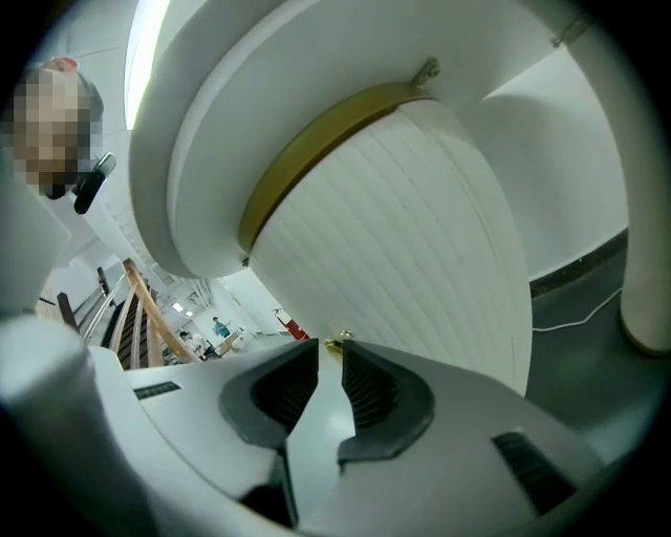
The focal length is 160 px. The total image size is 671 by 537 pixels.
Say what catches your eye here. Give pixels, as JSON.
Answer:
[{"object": "white column", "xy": [646, 294]}, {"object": "small gold knob", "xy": [339, 341]}]

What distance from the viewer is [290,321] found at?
1648 mm
